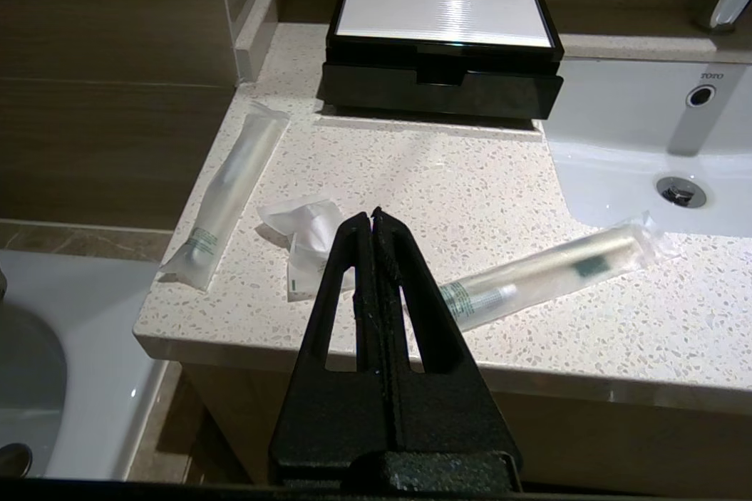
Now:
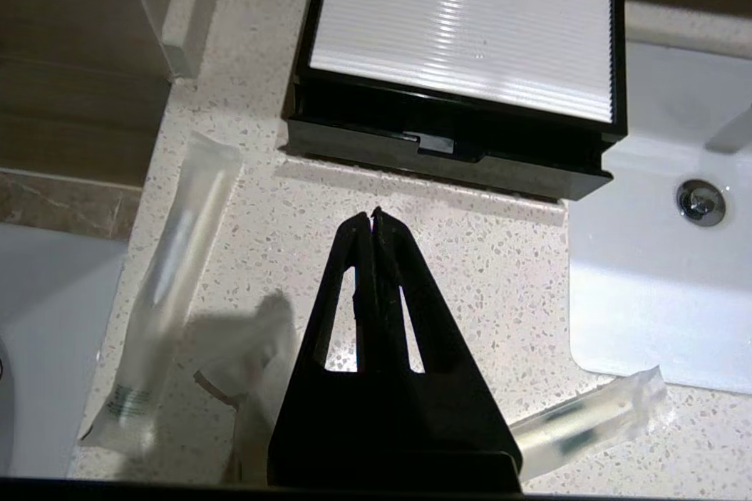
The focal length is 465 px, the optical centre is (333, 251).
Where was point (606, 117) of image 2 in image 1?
[547, 44]
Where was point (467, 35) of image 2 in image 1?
[442, 19]
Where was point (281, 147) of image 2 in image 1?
[317, 111]
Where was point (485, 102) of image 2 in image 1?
[457, 43]
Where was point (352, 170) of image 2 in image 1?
[371, 120]
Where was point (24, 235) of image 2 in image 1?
[95, 264]
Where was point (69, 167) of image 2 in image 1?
[140, 212]
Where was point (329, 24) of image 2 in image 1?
[347, 20]
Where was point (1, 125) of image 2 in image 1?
[98, 163]
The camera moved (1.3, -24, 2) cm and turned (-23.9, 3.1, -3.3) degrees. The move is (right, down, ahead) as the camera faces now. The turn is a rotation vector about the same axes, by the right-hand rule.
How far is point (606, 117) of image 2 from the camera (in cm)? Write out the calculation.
Match in image 1: (547, 44)
Lens distortion: small
Corrected for the turn = (547, 44) rotated by (23.9, -3.1, 3.3) degrees = (606, -232)
Shift in y = -232 - 117 = -349 px
Pixels from centre = -232 - 251 = -483 px
Depth = (focal length × move down - pixels from centre × move ahead) / shift = (465 × (-24) - (-483) × 2) / (-349) = (-11160 - (-966)) / (-349) = -10194 / (-349) = 29.2 cm
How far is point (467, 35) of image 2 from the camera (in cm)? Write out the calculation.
Match in image 1: (442, 19)
Lens distortion: small
Corrected for the turn = (442, 19) rotated by (23.9, -3.1, 3.3) degrees = (478, -294)
Shift in y = -294 - 35 = -329 px
Pixels from centre = -294 - 251 = -545 px
Depth = (focal length × move down - pixels from centre × move ahead) / shift = (465 × (-24) - (-545) × 2) / (-329) = (-11160 - (-1090)) / (-329) = -10070 / (-329) = 30.6 cm
